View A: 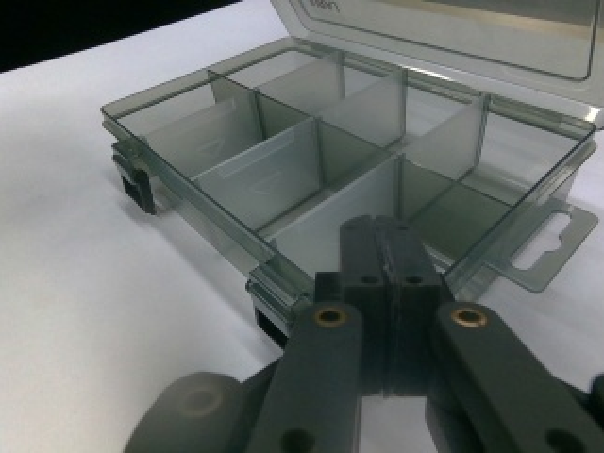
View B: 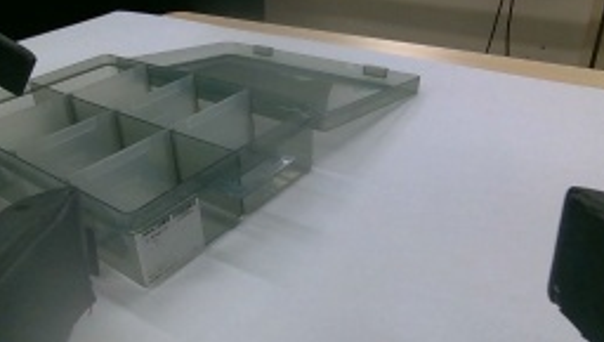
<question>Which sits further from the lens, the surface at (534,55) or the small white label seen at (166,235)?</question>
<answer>the surface at (534,55)</answer>
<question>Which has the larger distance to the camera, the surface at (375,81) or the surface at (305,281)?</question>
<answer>the surface at (375,81)</answer>
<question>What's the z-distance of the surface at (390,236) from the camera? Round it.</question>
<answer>10 inches</answer>
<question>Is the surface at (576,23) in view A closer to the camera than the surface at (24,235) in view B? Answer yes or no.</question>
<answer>no</answer>
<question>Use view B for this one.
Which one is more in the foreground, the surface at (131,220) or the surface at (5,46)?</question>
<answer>the surface at (131,220)</answer>
